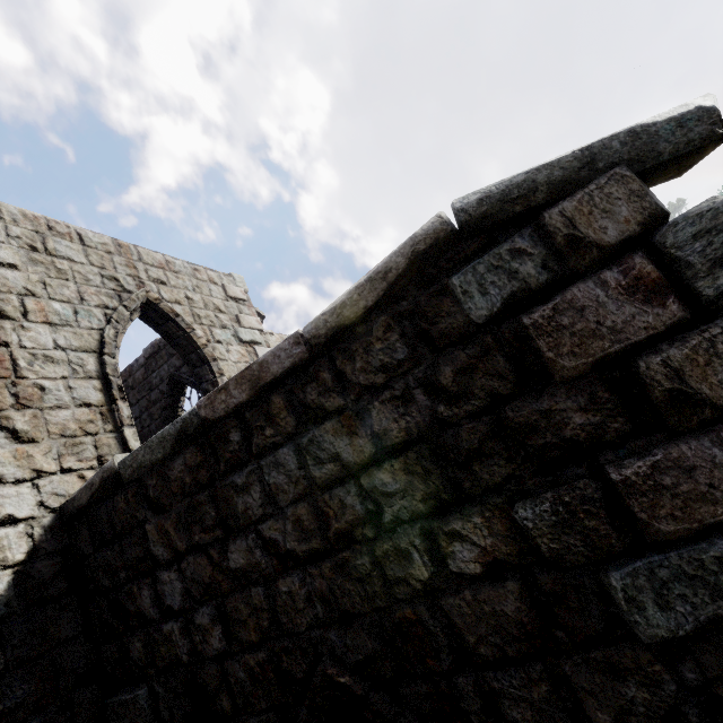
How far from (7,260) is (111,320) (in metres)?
1.36

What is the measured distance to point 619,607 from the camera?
173 centimetres

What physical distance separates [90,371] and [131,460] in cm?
241

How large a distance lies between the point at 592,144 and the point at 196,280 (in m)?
7.74

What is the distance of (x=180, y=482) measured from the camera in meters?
3.17

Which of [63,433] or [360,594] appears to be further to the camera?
[63,433]

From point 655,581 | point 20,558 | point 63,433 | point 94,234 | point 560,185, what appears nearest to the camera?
point 655,581

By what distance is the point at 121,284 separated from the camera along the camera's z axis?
621cm

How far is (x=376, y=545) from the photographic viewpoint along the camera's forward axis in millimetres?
2332

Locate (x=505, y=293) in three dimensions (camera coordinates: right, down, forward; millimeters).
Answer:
(802, -380, 2012)

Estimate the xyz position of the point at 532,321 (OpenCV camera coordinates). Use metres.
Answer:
(0.91, -0.21, 1.92)

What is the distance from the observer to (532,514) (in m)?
1.87

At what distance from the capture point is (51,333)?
4.86 meters

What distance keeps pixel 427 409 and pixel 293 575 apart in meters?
1.59

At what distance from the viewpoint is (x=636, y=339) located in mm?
1731

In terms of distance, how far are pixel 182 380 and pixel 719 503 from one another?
10.3 m

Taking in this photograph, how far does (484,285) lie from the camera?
6.76ft

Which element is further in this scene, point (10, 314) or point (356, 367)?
point (10, 314)

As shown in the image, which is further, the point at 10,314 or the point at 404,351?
the point at 10,314

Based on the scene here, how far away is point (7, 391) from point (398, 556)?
4.76 m

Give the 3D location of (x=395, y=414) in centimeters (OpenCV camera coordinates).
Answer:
(22, 33, 230)

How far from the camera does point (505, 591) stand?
78.2 inches

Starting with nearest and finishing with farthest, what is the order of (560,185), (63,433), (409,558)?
(560,185) < (409,558) < (63,433)
